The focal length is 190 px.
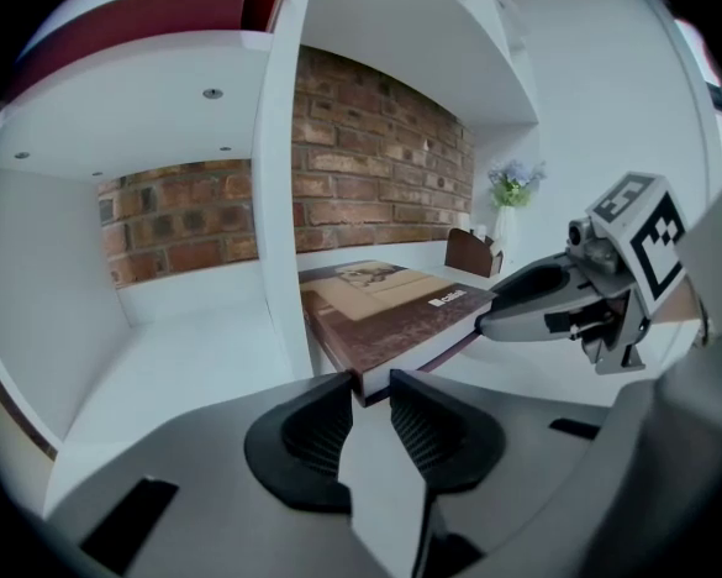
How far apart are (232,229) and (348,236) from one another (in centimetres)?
25.7

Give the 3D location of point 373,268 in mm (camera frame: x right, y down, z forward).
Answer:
(15, -26, 231)

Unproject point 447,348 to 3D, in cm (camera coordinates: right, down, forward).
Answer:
(6.1, 4.3, 12.2)

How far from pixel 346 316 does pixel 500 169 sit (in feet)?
2.034

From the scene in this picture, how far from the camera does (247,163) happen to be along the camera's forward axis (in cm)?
28.2

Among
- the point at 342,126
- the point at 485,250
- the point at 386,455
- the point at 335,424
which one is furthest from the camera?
the point at 485,250

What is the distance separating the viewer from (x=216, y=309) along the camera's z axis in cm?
27.2

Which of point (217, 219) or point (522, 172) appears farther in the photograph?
point (522, 172)

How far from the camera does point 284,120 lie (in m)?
0.072

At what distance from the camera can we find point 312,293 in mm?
167

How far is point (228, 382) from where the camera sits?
156 mm

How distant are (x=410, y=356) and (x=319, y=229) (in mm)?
368

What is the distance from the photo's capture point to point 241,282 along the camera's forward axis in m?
0.285

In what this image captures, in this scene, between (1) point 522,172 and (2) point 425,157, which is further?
(2) point 425,157

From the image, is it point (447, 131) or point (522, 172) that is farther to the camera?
point (447, 131)

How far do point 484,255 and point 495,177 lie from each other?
251 mm

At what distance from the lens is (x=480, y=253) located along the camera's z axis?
0.457m

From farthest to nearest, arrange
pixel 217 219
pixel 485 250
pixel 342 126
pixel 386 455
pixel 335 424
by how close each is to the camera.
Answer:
pixel 485 250 > pixel 342 126 > pixel 217 219 > pixel 386 455 > pixel 335 424

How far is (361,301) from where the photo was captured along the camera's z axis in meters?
0.148

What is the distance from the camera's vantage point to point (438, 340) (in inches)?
4.53

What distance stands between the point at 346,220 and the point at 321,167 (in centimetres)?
13.3

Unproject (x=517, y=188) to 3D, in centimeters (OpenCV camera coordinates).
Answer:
(43.7, -28.4, 38.4)

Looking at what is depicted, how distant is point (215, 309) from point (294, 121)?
390 mm
